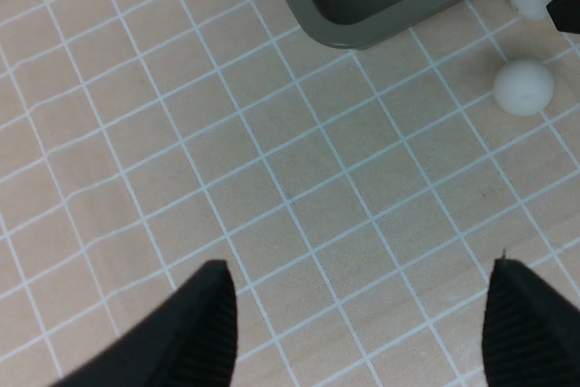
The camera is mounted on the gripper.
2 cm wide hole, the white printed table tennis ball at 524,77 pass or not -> nope
